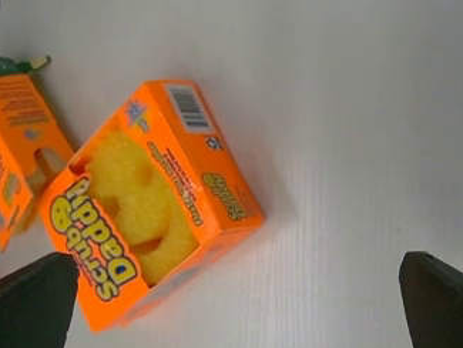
> A vertical line starts at the photo's centre and slides sideways. To reach a side edge without ever crossing the orange pack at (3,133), which way should it slide, left or right?
Right
> Moving the orange pack away from the photo's centre by pulling: which side is the puller on, right or left?
Left
